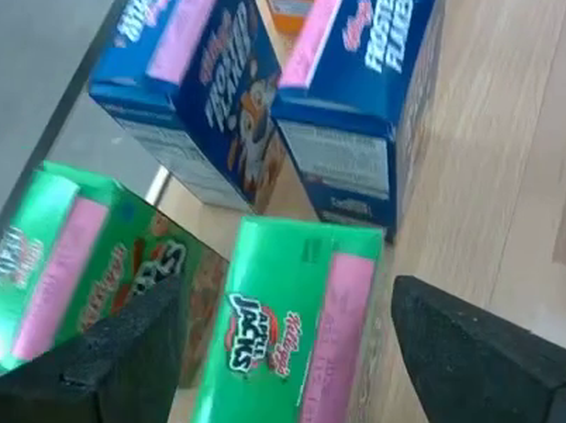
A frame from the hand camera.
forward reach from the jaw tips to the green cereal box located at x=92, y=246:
0.041m.
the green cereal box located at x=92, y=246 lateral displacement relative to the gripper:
Left by 0.062m.
